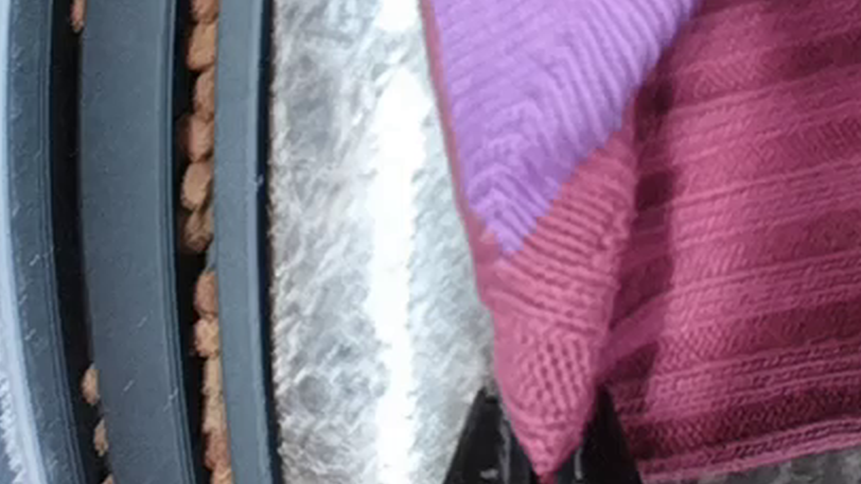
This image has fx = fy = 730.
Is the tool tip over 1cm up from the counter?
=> Yes.
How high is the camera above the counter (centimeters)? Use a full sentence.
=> The camera is 10.6cm above the counter.
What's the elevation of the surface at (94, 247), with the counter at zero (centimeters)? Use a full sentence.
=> Relative to the counter, the height of the surface at (94, 247) is 0.0cm.
